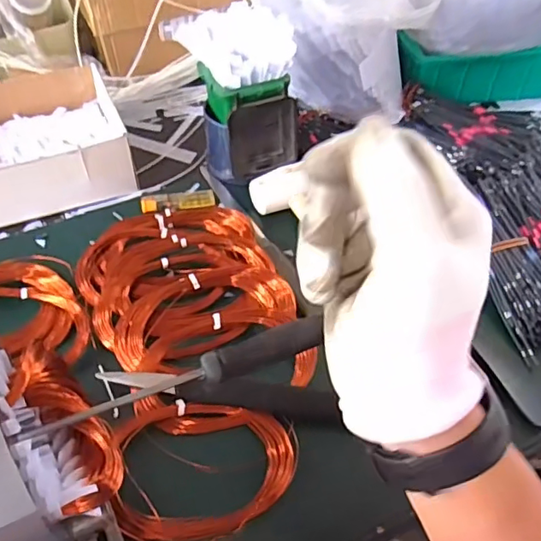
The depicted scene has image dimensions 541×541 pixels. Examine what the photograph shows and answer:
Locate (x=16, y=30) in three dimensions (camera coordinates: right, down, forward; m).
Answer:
(-0.356, -0.327, 0.773)

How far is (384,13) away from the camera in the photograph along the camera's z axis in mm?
635

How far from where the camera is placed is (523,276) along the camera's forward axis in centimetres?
54.6

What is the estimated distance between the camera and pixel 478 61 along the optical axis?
766 mm

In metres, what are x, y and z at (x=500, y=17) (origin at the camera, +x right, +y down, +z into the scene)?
(0.277, -0.300, 0.705)

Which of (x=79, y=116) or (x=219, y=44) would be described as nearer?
(x=219, y=44)

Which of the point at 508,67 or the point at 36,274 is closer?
the point at 36,274

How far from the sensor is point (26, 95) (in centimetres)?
70.6

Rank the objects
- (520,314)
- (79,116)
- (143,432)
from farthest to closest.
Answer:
(79,116) → (520,314) → (143,432)

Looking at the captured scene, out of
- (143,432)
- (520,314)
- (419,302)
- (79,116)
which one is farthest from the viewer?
(79,116)

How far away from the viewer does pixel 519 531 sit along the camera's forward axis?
9.31 inches

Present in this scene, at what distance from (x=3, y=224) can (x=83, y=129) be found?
166 mm

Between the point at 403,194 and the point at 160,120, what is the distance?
24.80 inches

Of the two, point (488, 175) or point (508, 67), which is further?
point (508, 67)

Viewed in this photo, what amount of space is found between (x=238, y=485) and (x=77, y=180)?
38.7 centimetres

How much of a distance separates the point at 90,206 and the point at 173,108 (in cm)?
22.7

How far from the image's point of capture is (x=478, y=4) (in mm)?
706

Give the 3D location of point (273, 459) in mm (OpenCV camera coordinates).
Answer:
(1, 161, 432)

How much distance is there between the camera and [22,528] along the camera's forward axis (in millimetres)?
250

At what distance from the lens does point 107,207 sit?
65.1cm

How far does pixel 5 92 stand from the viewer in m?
0.692

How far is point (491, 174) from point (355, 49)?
0.215 meters

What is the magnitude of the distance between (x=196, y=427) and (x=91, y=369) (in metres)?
0.116
